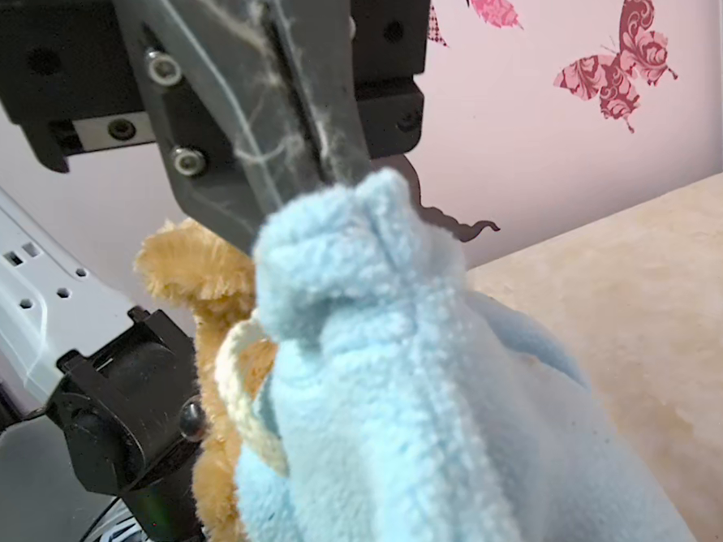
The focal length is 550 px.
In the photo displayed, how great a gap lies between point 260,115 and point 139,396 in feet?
1.001

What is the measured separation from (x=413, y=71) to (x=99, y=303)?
11.38 inches

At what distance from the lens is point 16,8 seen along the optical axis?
0.127 metres

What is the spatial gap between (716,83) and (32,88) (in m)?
0.850

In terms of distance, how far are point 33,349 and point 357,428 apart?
1.139ft

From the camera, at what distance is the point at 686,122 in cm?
72.5

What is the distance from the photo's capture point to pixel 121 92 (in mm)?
146

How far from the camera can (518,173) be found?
0.722 m

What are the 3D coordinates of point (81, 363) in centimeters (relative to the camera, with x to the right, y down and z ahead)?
(-15.5, 5.2, 36.4)

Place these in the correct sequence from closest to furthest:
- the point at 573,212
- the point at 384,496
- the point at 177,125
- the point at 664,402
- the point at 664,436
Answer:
1. the point at 384,496
2. the point at 177,125
3. the point at 664,436
4. the point at 664,402
5. the point at 573,212

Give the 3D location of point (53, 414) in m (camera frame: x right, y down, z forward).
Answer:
(-0.178, 0.083, 0.381)

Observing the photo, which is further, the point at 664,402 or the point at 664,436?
the point at 664,402

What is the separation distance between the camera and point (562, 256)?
0.626m

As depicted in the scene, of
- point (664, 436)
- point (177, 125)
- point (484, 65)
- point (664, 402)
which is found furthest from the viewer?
point (484, 65)

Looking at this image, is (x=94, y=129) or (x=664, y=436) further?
(x=664, y=436)

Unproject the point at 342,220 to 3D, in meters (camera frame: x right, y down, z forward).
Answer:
(-0.002, -0.007, 0.080)

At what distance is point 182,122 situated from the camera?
12.9cm

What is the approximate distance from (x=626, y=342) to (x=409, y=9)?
0.378 meters

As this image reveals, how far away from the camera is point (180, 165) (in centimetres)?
13.5

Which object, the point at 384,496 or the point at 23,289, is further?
the point at 23,289

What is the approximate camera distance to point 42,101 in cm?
14.2

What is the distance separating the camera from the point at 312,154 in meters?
0.099
